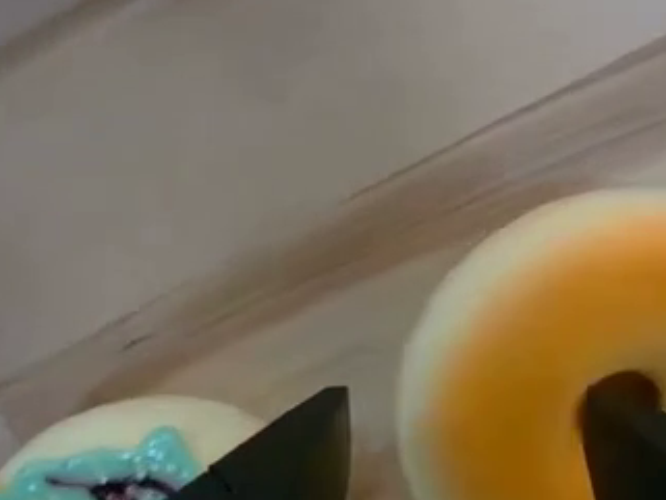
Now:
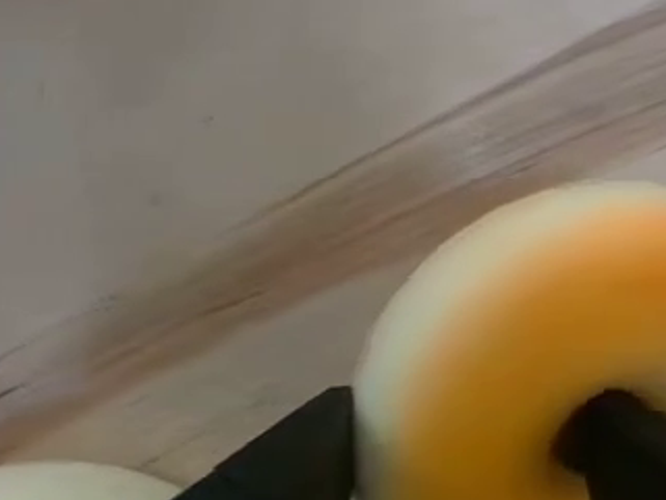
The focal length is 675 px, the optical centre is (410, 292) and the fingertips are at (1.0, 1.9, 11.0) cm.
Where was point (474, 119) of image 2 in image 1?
[533, 120]
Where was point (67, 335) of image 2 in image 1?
[186, 295]
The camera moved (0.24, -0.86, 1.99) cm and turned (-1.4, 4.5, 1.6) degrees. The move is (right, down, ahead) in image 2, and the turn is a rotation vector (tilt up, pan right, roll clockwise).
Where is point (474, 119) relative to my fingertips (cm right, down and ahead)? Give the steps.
Same point in image 1: (533, 120)
Lens distortion: small
Without the rotation = (533, 120) rotated by (1.4, -4.5, -1.6) degrees = (474, 102)
Disparity in y = 102 - 119 = -17 px
Pixels from centre = 102 - 292 = -190 px
Depth = (focal length × move down - pixels from centre × move ahead) / disparity = (675 × (-0.86) - (-190) × 1.99) / (-17) = (-580.5 - (-378.1)) / (-17) = -202.4 / (-17) = 11.9 cm
Right of the camera = (x - centre x) × depth / focal length = (474 - 410) × 11.9 / 675 = 1.1 cm
Down from the camera = (y - centre y) × depth / focal length = (119 - 292) × 11.9 / 675 = -3.0 cm
From the fingertips = (right, down, depth) - fingertips = (1.1, -3.0, 11.9) - (1.0, 1.9, 11.0) = (0.1, -4.9, 0.9) cm
Between the fingers? no
